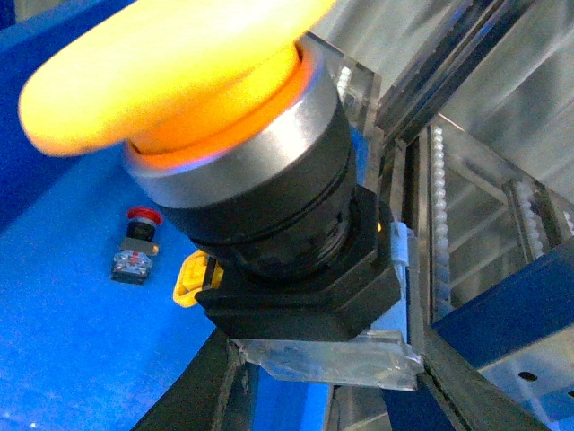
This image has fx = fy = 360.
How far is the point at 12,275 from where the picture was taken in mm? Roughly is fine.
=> 304 mm
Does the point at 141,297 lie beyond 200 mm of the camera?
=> yep
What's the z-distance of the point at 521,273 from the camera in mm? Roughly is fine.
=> 209 mm
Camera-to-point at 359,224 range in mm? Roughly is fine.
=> 67 mm
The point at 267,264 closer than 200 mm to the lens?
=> yep
